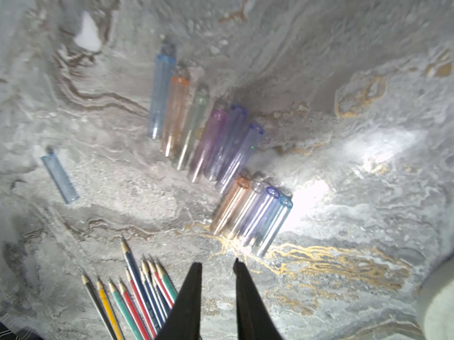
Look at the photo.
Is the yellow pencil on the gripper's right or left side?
left
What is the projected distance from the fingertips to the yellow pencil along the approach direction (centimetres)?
9.0 centimetres
